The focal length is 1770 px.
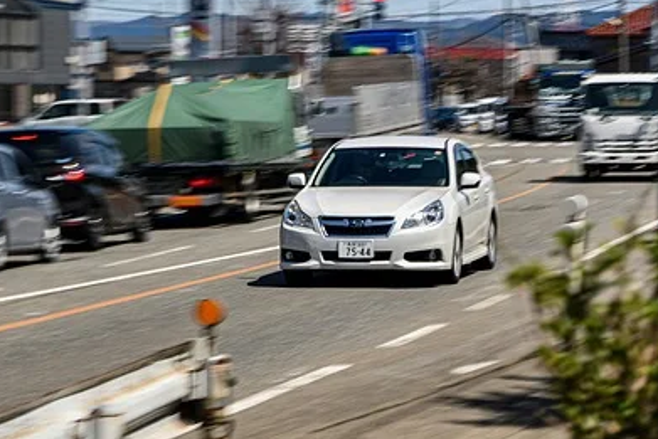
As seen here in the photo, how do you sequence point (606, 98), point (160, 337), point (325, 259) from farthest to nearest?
point (606, 98), point (325, 259), point (160, 337)

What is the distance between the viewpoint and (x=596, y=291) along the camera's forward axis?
161 inches

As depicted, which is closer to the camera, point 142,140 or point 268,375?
point 268,375

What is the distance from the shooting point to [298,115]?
1392 inches

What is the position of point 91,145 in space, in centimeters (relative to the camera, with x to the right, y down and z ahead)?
(-353, -110, 2637)

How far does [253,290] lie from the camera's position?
18862mm

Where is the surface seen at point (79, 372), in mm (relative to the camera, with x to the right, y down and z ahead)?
(-1810, 1113, 12878)

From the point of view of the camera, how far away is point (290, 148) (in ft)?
112

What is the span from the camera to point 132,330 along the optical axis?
1549 centimetres

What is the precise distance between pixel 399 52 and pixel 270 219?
678 inches

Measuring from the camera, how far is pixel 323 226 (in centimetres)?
1858

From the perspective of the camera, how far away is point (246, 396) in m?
11.6

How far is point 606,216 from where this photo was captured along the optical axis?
3005cm

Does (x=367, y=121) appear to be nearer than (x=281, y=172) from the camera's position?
No

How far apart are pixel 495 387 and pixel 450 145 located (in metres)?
8.70

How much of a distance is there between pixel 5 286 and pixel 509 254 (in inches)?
621

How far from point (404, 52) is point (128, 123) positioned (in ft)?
59.0

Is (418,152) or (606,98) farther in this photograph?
(606,98)

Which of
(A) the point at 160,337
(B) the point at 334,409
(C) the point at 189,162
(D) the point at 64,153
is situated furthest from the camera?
(C) the point at 189,162

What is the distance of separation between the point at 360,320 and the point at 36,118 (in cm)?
4487

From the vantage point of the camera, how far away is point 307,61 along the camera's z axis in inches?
1882

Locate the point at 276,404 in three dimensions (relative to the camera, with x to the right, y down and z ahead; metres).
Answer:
(-0.33, 1.18, 11.25)

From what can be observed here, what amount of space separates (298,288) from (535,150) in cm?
4374
